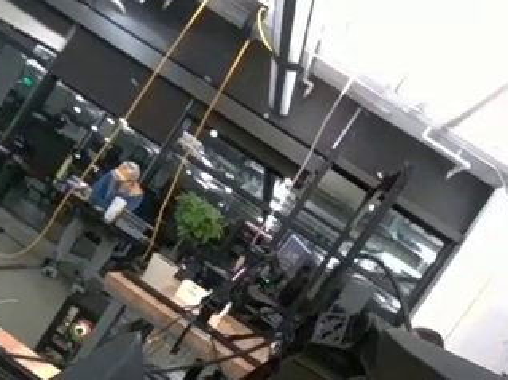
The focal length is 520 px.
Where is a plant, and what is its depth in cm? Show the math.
Position in the image: (199, 218)
Edges: (175, 218), (223, 218)
Span in pixels = 223 - 175 = 48 px
Physical span ~ 21.9 cm
Distance = focal length * physical span / span in pixels = 520 * 21.9 / 48 = 237.2 cm
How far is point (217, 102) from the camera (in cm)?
460.2
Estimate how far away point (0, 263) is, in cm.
406.6
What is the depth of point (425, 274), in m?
4.584
